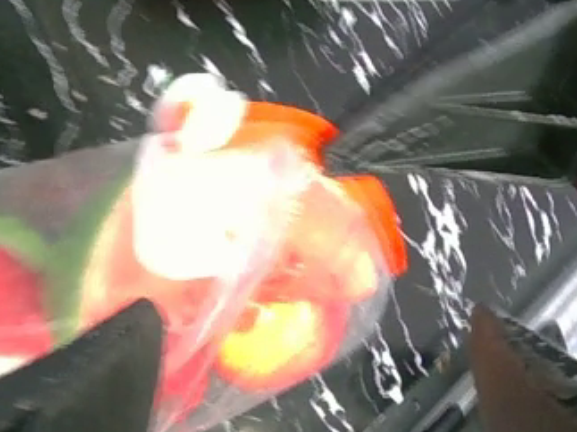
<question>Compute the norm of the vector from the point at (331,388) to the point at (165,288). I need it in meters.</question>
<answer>Approximately 0.323 metres</answer>
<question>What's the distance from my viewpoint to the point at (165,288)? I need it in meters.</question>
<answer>Approximately 0.192 metres</answer>
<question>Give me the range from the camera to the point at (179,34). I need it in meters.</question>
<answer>Approximately 0.456 metres</answer>
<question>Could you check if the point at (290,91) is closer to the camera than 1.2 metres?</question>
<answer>Yes</answer>
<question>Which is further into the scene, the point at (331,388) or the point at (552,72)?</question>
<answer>The point at (331,388)</answer>
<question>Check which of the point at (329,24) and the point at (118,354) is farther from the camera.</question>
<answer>The point at (329,24)</answer>
